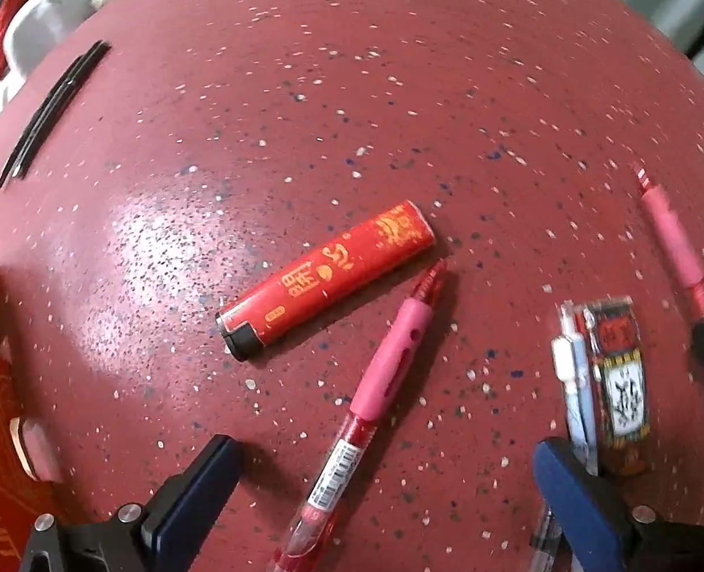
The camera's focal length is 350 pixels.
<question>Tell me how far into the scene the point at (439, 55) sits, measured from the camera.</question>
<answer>Close to 15.7 cm.</answer>
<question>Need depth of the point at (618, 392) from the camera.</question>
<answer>Close to 10.2 cm.</answer>
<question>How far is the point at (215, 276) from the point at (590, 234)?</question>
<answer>The distance is about 16.2 cm.</answer>
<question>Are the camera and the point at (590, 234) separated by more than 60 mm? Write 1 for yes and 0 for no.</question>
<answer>1</answer>
